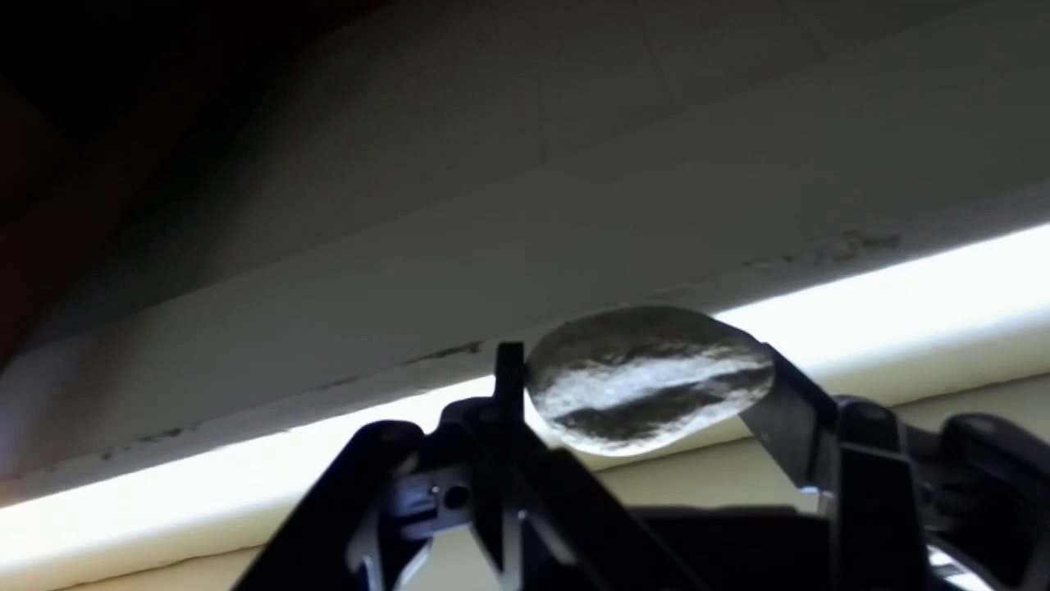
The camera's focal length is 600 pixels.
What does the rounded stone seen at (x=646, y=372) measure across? Approximately 1.5 in.
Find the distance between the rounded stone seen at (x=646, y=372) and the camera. Somewhere near 5.6 in.
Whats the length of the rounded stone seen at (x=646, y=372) About 2.2 in.
